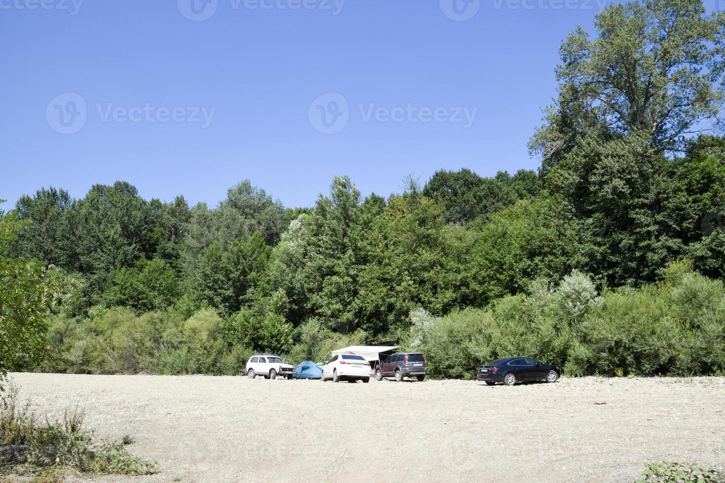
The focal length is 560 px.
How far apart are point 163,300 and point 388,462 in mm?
67184

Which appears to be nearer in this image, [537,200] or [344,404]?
[344,404]

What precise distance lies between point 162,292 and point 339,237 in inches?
1183

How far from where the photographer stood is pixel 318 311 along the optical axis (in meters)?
56.2

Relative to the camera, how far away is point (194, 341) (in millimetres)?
53938

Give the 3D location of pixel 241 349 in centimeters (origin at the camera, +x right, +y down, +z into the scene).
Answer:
(-1138, 1021, 5241)

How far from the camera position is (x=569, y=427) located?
14.7 metres

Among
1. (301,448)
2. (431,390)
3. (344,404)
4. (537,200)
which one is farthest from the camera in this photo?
(537,200)

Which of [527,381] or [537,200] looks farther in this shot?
[537,200]

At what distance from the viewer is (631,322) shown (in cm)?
2964

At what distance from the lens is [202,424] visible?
56.1 feet

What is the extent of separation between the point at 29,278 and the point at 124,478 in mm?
4229

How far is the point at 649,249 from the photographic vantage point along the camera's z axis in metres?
39.2

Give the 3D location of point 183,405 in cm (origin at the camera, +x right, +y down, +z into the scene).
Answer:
(-702, 644, 2181)

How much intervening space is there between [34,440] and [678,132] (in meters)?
44.6

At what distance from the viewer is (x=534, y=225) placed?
164 feet

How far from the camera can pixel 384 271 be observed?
5309 centimetres

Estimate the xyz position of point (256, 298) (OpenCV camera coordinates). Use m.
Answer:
(-11.64, 6.32, 61.12)

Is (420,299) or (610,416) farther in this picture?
(420,299)

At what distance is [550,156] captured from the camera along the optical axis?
45.9m

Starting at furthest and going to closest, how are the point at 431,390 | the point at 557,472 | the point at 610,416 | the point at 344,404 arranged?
the point at 431,390
the point at 344,404
the point at 610,416
the point at 557,472

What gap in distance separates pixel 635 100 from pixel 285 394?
33.6m

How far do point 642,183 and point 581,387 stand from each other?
20976 mm
